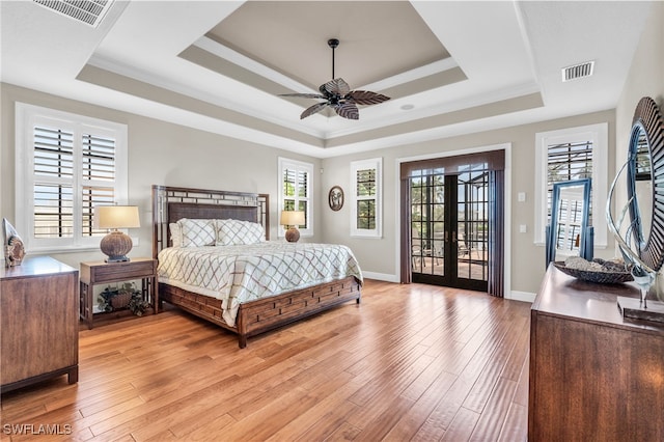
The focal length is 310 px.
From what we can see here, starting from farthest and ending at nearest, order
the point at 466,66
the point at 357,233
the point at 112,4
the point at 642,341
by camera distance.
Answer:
the point at 357,233 → the point at 466,66 → the point at 112,4 → the point at 642,341

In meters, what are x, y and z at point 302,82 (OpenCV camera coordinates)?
(-0.43, -2.00, 4.55)

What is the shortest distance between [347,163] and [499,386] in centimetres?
513

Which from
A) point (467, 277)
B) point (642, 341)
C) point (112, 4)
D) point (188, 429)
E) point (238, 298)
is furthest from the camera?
point (467, 277)

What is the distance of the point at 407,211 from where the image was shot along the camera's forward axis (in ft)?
19.4

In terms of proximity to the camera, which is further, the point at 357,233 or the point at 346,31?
the point at 357,233

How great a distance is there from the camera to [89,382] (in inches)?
91.1

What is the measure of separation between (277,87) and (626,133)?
3990 mm

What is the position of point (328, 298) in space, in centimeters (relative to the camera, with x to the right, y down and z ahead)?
(-5, 98, 398)

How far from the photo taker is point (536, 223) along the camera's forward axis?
4543 millimetres

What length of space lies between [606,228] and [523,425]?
3.39 metres

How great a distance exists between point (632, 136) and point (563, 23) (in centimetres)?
92

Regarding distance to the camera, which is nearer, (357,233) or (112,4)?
(112,4)

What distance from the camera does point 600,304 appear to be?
1.41 m

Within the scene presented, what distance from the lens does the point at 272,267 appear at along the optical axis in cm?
328

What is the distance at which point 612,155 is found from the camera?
157 inches

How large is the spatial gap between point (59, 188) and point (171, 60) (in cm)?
199

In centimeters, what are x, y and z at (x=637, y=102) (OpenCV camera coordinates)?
(238, -92, 245)

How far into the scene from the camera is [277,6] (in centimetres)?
299

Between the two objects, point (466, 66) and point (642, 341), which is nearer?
point (642, 341)

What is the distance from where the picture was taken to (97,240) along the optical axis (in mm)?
3938

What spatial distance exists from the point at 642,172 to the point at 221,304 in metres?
3.42

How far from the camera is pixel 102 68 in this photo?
11.2ft
